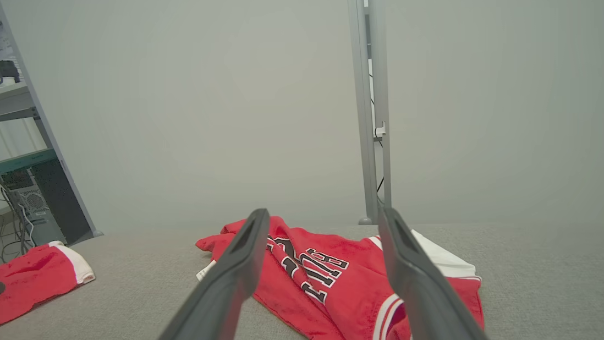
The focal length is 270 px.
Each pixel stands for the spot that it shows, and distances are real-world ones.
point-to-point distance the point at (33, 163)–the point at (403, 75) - 171 centimeters.
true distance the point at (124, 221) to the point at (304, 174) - 66 centimeters.
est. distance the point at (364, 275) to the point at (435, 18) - 57 centimeters.
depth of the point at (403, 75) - 63 centimeters.
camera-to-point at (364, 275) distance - 27 centimeters.
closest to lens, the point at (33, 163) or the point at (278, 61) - The point at (278, 61).
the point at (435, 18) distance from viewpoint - 58 centimeters.
